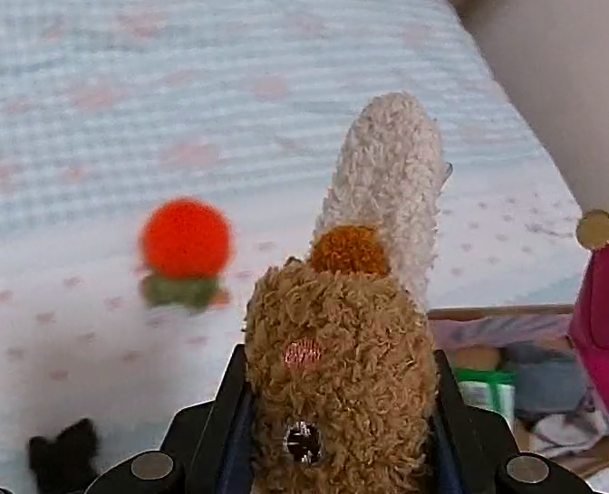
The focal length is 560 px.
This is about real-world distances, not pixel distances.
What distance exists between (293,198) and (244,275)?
106mm

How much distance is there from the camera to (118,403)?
0.43 m

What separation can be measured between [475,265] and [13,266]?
1.607ft

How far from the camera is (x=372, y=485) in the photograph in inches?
3.85

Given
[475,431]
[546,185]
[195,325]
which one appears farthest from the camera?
[546,185]

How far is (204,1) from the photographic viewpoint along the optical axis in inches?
24.30

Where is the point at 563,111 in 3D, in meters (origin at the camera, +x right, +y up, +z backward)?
(0.487, 0.255, -0.957)

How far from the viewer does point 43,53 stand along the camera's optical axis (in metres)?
0.52

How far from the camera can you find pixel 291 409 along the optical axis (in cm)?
10.5

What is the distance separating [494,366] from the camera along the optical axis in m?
0.56

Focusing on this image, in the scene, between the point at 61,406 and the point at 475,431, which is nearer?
the point at 475,431

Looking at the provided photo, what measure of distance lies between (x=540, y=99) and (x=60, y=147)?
87.4 centimetres

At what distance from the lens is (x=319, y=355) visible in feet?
0.35

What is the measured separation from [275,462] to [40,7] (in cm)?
58.4

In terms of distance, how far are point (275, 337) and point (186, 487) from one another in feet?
0.13

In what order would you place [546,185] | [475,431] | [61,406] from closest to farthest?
[475,431]
[61,406]
[546,185]

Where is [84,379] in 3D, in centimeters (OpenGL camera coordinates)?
(-18.0, -10.9, -42.4)

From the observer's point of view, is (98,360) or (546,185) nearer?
(98,360)

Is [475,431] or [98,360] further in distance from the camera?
[98,360]

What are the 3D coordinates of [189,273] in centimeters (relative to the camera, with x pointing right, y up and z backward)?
(-9.6, -2.2, -46.1)

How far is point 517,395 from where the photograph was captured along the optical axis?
530mm

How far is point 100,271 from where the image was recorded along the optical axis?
1.544 ft

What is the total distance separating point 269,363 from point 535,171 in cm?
74.5
